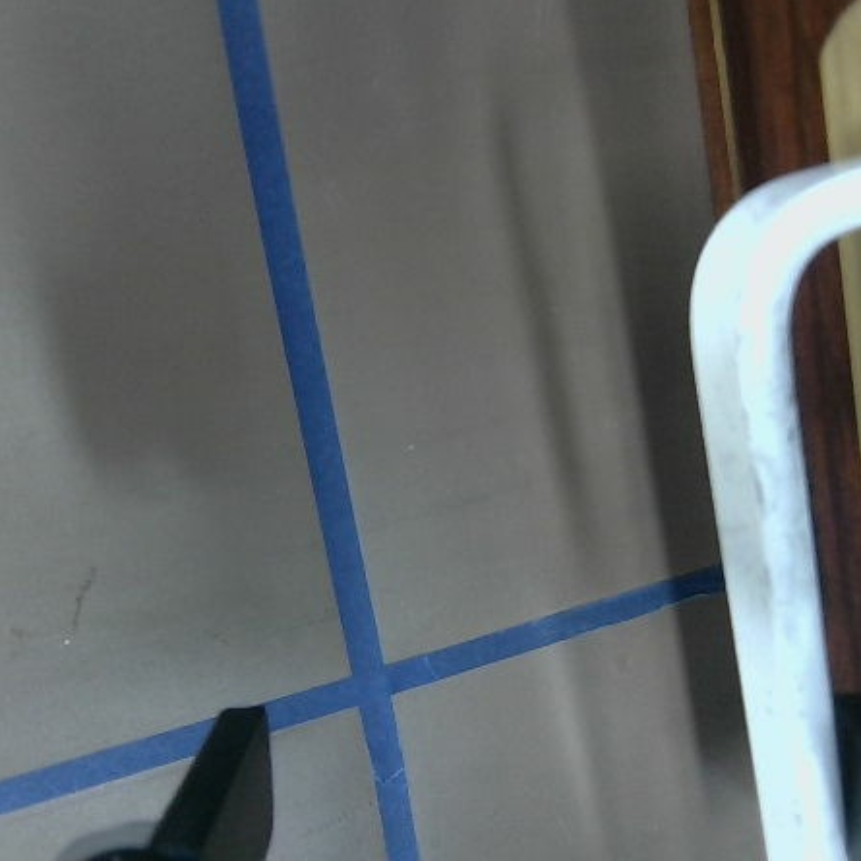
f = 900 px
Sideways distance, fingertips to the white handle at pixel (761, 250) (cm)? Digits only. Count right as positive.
+2.9
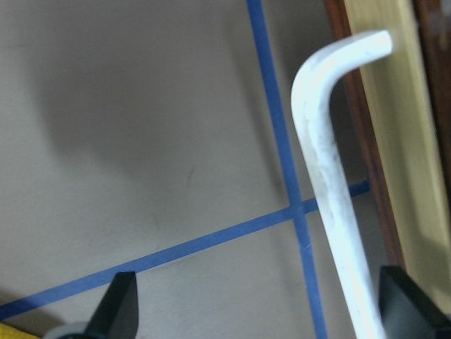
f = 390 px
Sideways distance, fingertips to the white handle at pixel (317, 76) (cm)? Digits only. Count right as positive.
+2.1
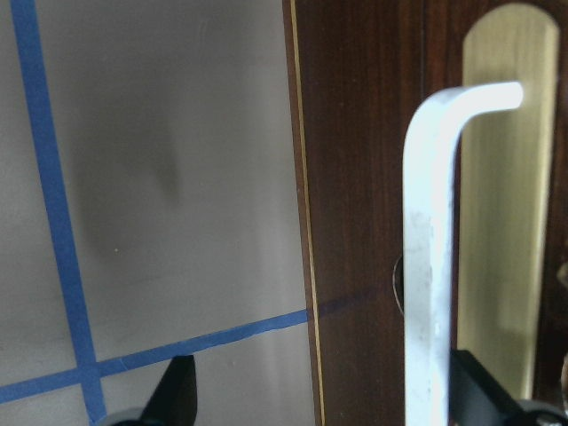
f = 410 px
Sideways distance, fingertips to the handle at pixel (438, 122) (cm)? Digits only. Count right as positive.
+2.8
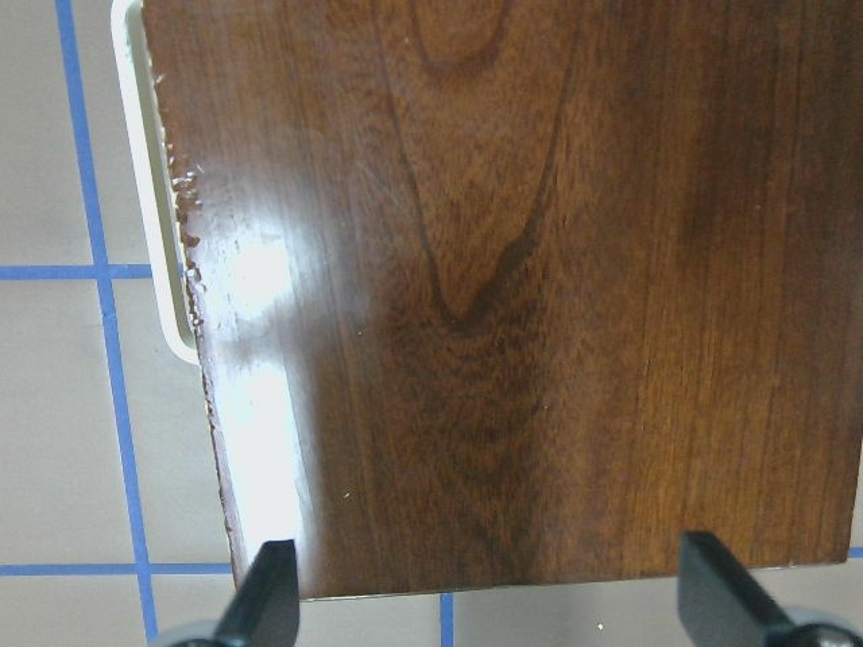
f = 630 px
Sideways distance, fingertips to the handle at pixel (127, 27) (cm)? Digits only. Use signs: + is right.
-14.1
